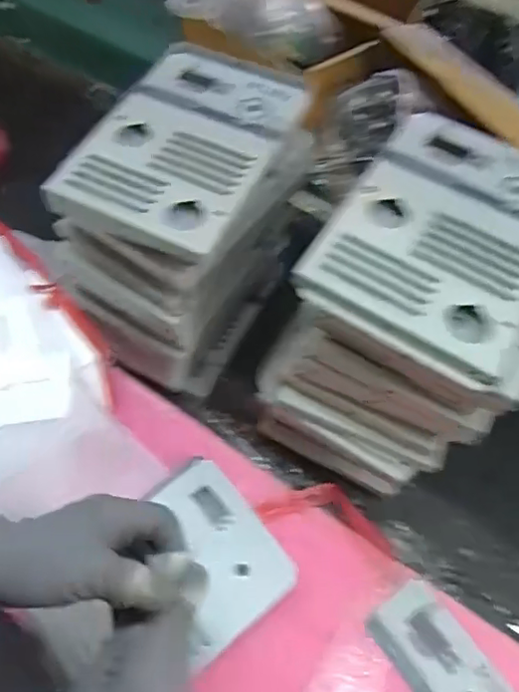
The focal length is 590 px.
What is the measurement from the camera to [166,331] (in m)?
0.56

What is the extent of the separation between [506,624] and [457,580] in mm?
55

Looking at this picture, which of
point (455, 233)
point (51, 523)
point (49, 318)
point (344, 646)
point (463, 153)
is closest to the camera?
point (51, 523)

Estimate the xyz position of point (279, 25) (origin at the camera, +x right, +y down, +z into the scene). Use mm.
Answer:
(29, -456, 798)

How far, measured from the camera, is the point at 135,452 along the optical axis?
0.63 meters

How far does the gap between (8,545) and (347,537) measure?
36.2cm

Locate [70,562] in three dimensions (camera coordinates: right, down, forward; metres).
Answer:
(-0.123, 0.138, 0.389)

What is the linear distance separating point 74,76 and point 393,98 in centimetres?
59.3

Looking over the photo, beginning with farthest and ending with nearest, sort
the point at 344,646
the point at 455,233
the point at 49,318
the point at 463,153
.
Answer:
the point at 49,318
the point at 344,646
the point at 463,153
the point at 455,233

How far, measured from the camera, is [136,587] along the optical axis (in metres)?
0.39

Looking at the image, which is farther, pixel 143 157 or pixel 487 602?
pixel 487 602

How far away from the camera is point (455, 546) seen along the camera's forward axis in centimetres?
65.4

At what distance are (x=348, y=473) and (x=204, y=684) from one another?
242 millimetres

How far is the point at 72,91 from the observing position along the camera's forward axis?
1.00 metres

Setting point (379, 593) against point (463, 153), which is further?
point (379, 593)

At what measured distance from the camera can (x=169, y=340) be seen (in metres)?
0.57

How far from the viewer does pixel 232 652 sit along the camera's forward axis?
0.59 m

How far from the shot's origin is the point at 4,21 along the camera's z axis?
1.11 metres

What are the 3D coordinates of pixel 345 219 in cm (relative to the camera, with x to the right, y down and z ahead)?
(6.5, -9.8, 44.7)

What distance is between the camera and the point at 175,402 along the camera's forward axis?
68.9 cm

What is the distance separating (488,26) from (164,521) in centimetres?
108.8

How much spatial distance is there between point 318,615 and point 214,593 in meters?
0.11
